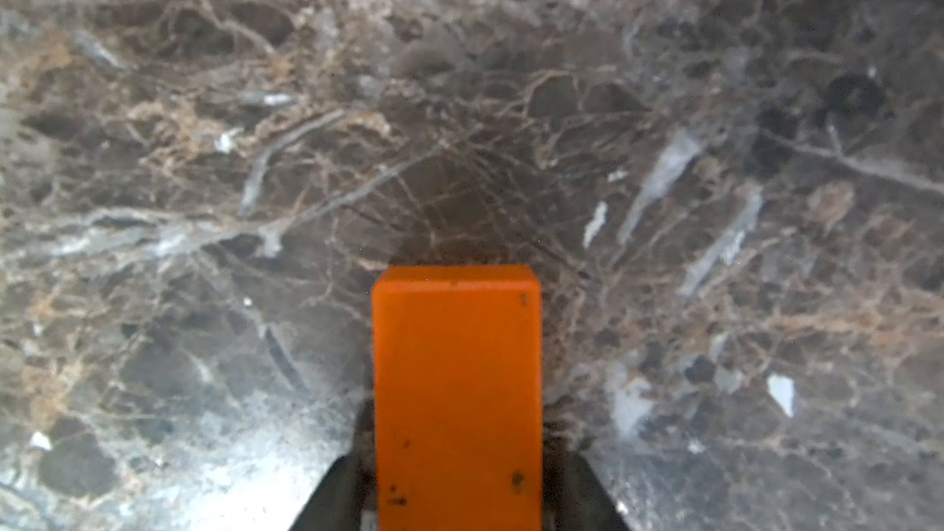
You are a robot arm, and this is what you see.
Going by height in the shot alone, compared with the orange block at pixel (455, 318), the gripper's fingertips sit lower.
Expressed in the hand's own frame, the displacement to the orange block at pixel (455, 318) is 0.0 centimetres right, 3.7 centimetres up and 0.0 centimetres forward.
